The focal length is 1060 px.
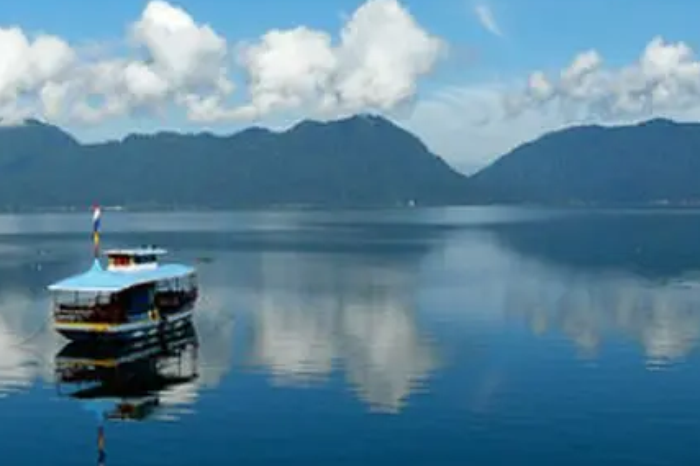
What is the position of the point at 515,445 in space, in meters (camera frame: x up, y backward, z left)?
(-9.79, -48.81, -7.62)

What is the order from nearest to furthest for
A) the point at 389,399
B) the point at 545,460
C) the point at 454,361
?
the point at 545,460, the point at 389,399, the point at 454,361

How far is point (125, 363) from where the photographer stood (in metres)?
72.8

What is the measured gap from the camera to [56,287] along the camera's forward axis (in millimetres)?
76192

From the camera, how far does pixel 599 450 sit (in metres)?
47.6

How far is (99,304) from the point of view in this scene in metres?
78.9

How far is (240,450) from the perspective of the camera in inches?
1880

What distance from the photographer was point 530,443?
49022mm

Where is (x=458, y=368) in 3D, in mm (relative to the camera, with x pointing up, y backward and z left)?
(-8868, -69331, -7069)

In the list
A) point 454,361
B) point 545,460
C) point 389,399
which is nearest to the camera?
point 545,460

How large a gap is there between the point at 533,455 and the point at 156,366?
3274 centimetres

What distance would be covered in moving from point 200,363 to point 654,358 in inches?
1228

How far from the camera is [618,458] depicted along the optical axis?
46.2 m

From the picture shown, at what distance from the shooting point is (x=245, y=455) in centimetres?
4689

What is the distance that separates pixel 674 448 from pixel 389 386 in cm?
1927

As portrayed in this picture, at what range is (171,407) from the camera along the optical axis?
191ft

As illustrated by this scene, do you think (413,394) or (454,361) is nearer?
(413,394)

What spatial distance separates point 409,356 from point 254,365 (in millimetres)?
10948

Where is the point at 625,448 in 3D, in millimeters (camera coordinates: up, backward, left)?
(-9729, -47907, -12401)

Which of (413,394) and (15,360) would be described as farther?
(15,360)

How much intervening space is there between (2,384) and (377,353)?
26051 millimetres

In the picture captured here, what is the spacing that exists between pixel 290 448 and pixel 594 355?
3295cm

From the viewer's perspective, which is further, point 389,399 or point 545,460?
point 389,399
